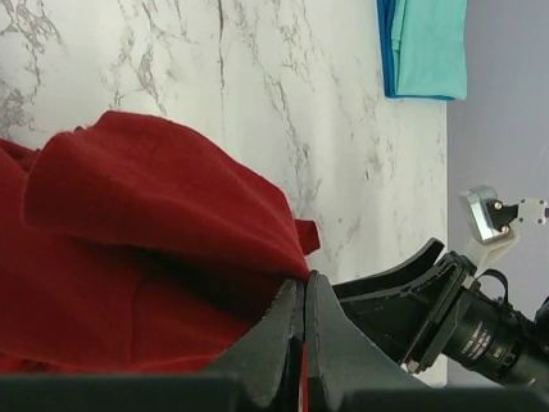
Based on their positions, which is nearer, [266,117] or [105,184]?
[105,184]

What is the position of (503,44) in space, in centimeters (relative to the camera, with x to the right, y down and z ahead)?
(37.6, -26.6, 80.5)

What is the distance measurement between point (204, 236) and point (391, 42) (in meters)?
0.522

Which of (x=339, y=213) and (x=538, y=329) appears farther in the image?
(x=339, y=213)

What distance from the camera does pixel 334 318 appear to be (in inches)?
4.11

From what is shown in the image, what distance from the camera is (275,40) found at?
0.452 m

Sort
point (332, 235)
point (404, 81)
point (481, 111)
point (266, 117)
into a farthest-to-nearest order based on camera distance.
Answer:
point (481, 111) > point (404, 81) > point (332, 235) > point (266, 117)

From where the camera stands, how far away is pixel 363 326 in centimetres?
38.5

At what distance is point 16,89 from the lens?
278mm

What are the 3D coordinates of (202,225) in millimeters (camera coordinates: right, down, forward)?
(-22, 6, 154)

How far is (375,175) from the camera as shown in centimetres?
60.7

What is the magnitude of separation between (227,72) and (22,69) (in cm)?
16.2

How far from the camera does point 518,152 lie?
80.0 cm

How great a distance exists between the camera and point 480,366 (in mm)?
379

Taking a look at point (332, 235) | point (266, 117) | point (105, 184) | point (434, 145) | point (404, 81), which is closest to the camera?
point (105, 184)

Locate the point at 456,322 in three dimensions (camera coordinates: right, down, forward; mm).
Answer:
(137, 88, 367)

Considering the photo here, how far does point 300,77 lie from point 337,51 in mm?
80

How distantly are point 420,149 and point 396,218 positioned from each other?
0.414ft

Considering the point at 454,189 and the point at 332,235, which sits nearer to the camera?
the point at 332,235

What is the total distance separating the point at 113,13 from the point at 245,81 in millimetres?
126

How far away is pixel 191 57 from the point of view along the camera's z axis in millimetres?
376

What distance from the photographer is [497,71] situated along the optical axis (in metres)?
0.814

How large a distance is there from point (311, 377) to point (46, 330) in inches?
4.99
